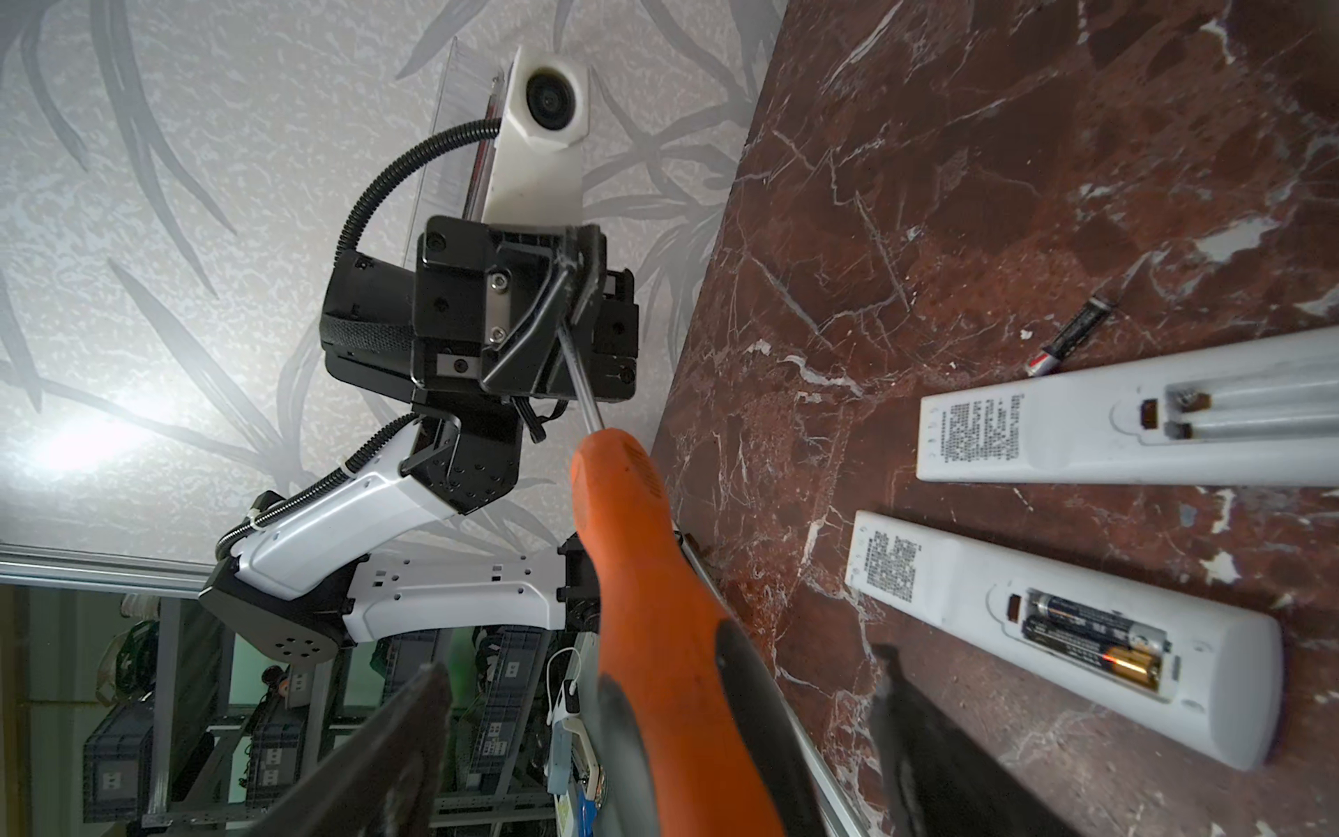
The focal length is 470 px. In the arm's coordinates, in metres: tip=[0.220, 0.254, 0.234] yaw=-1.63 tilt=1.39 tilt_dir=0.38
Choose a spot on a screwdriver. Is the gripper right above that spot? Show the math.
Screwdriver: at (699, 748)
Where the gripper would land: (1188, 727)
Offset right in the picture ~ 0.035 m (as if seen from straight overhead; perspective puts the point's pixel left of the landing spot)
Offset up in the picture ~ -0.011 m
Picture right, in the arm's axes = (cos(yaw), sin(yaw)) = (cos(-1.63), sin(-1.63)) = (-0.059, -0.998)
Picture up, in the arm's axes = (-sin(yaw), cos(yaw)) = (0.998, -0.059)
Move = offset right * picture right + offset up * picture up = 0.035 * (-0.059, -0.998) + (-0.011) * (0.998, -0.059) = (-0.013, -0.034) m
New position = tip + move = (0.220, 0.254) + (-0.013, -0.034) = (0.207, 0.220) m
Distance to move = sqrt((-0.013)**2 + (-0.034)**2) = 0.036 m
Lined up (within 0.02 m)? 0.036 >= 0.02, so no
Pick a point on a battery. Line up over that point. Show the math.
Battery: at (1104, 626)
Where the gripper would land: (1188, 727)
Offset right in the picture ~ -0.010 m
Offset up in the picture ~ 0.033 m
Picture right, in the arm's axes = (cos(yaw), sin(yaw)) = (cos(-1.63), sin(-1.63)) = (-0.059, -0.998)
Picture up, in the arm's axes = (-sin(yaw), cos(yaw)) = (0.998, -0.059)
Move = offset right * picture right + offset up * picture up = -0.010 * (-0.059, -0.998) + 0.033 * (0.998, -0.059) = (0.034, 0.008) m
New position = tip + move = (0.220, 0.254) + (0.034, 0.008) = (0.254, 0.262) m
Distance to move = sqrt(0.034**2 + 0.008**2) = 0.035 m
Already lined up (within 0.02 m)? 0.035 >= 0.02, so no
